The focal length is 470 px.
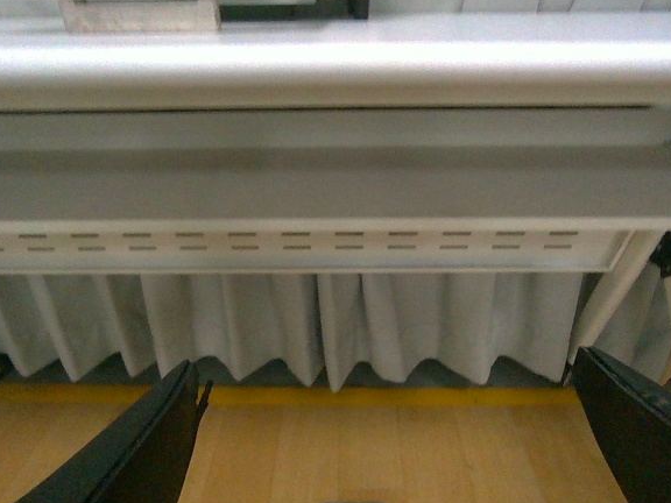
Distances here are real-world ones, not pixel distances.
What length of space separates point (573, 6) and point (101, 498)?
77.3cm

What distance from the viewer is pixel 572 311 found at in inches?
34.03

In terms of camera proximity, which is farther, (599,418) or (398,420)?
(398,420)

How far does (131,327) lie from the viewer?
91.7 cm

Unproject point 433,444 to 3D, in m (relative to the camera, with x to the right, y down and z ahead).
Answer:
(0.178, 0.350, 0.833)

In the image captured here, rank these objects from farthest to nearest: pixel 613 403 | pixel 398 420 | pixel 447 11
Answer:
pixel 398 420 > pixel 447 11 > pixel 613 403

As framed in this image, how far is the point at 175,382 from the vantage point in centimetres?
8.8

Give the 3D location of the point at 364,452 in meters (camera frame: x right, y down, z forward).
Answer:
(0.051, 0.363, 0.829)

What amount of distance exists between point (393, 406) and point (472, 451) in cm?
16.0

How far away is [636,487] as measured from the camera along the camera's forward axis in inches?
3.18

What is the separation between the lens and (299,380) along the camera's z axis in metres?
0.91

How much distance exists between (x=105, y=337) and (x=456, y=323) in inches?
28.39

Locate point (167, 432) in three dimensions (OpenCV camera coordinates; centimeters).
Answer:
(-3.0, 3.3, 8.2)

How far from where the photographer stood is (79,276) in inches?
35.25

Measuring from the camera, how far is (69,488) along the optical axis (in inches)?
2.51

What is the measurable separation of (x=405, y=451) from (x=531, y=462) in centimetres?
22.0

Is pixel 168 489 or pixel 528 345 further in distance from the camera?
pixel 528 345

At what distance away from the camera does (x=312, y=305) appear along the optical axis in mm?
866

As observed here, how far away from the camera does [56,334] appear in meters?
0.90

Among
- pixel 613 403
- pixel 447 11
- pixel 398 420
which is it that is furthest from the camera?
pixel 398 420

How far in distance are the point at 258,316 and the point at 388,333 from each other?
0.26 metres

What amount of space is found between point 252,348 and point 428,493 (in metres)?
0.41

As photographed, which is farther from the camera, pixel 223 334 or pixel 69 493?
pixel 223 334
